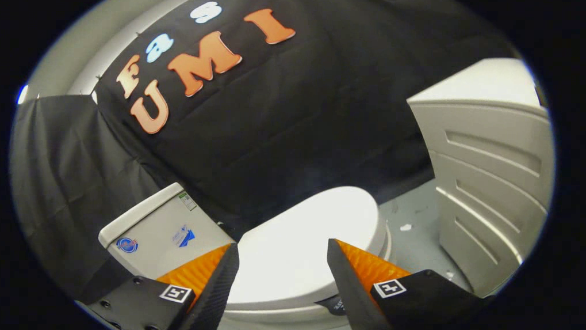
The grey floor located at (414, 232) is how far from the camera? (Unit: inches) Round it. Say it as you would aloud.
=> thirty-two inches
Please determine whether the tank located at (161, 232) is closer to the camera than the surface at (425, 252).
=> yes
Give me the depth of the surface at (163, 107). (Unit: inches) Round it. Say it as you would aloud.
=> thirty-eight inches
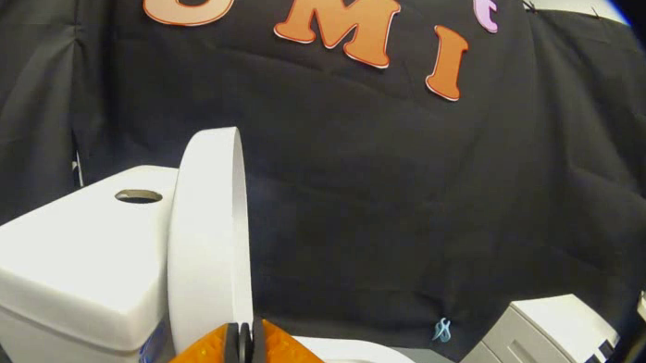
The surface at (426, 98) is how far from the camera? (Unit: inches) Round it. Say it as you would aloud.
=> forty-two inches
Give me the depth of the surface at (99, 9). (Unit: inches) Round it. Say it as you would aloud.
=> twenty-seven inches
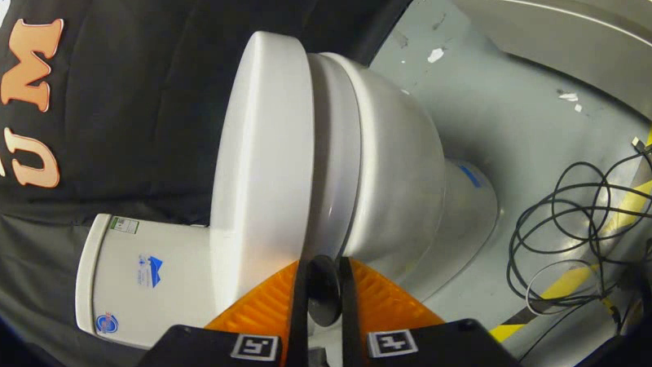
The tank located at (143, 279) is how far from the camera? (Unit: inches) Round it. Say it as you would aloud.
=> sixteen inches
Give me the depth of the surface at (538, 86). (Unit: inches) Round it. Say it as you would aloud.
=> seventeen inches
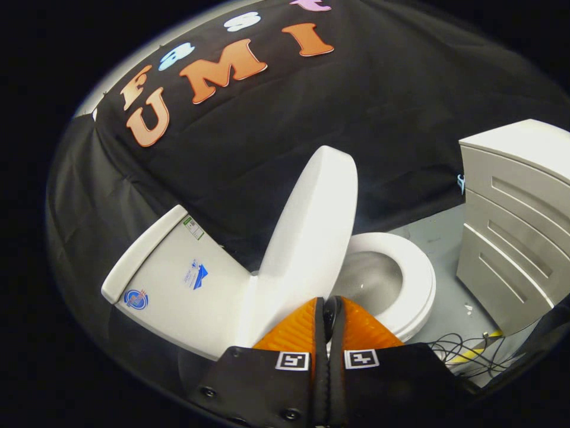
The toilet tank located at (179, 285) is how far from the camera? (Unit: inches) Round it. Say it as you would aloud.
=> fifteen inches
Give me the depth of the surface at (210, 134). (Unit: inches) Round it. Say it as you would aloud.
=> thirty-six inches
